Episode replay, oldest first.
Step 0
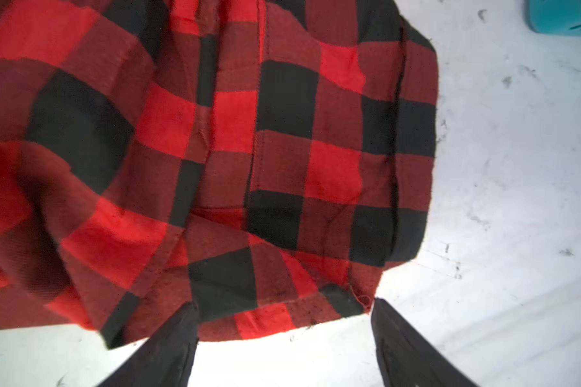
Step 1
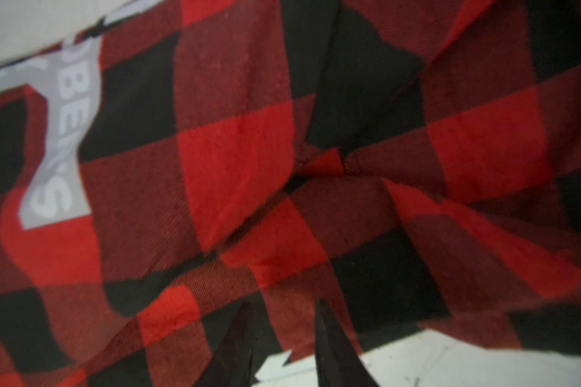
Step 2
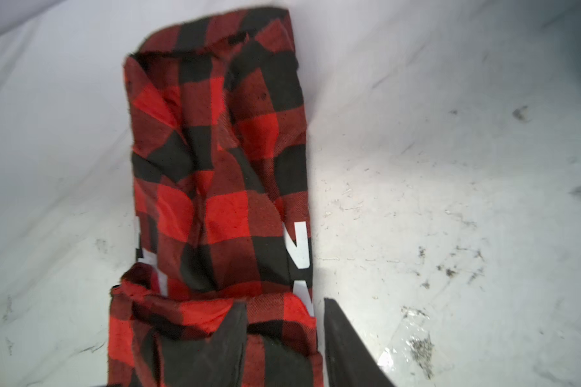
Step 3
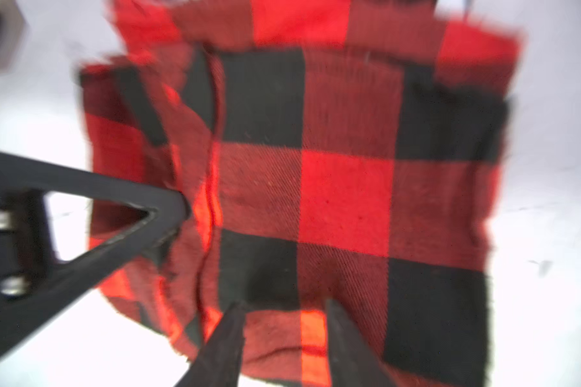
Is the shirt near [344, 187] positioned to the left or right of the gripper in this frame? right
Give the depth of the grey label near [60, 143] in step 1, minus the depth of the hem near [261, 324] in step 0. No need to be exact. -0.06m
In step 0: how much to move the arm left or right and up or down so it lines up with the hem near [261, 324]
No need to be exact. 0.01m to the left; 0.07m down
